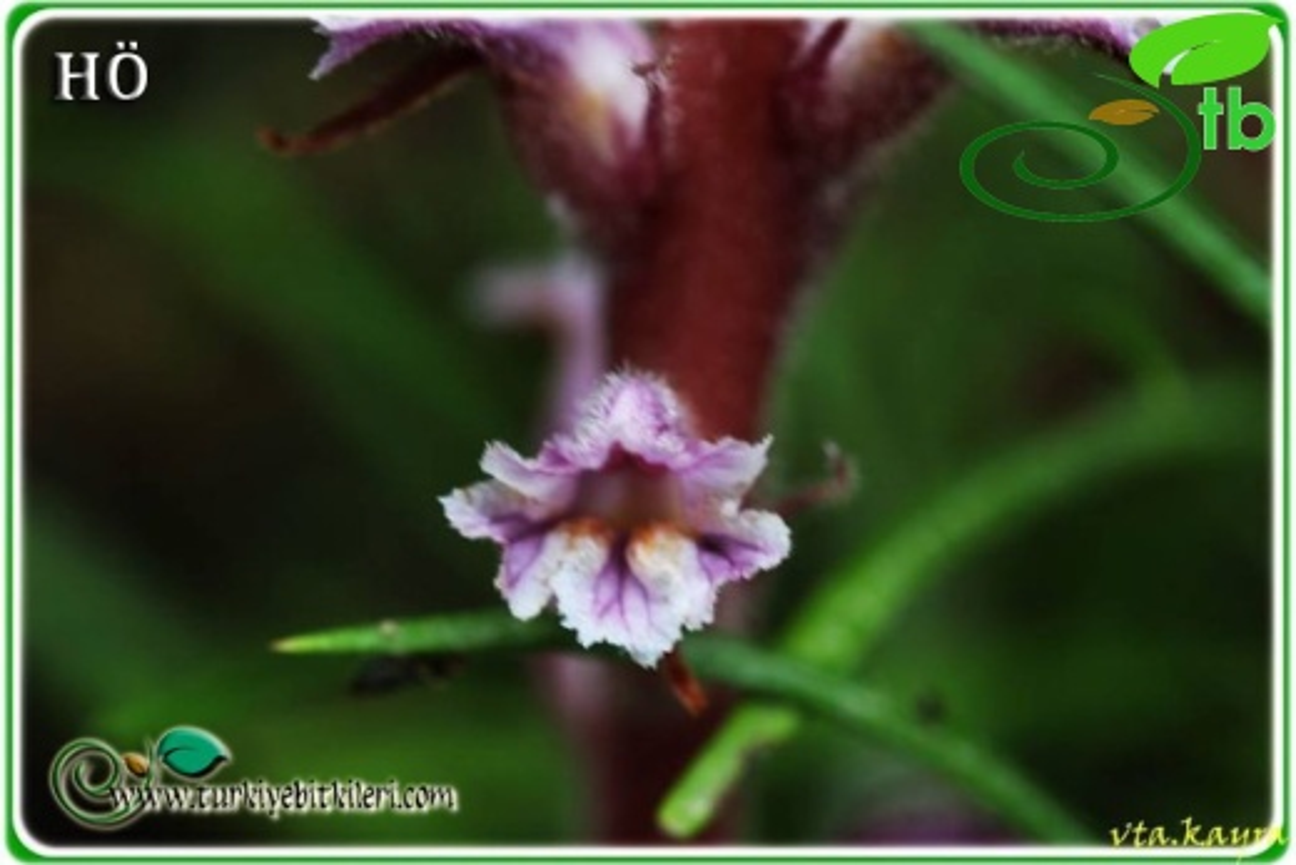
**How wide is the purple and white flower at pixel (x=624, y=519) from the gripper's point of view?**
1.2 cm.

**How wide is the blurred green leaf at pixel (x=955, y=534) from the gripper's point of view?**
0.3 cm.

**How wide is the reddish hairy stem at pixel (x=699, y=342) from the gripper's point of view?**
0.6 cm.

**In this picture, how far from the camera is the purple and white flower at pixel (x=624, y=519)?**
11.9 cm.

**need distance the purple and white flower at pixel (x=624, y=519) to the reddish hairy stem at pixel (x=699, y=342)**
1.2 cm.

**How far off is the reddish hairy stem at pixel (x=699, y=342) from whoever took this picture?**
12.8 cm.

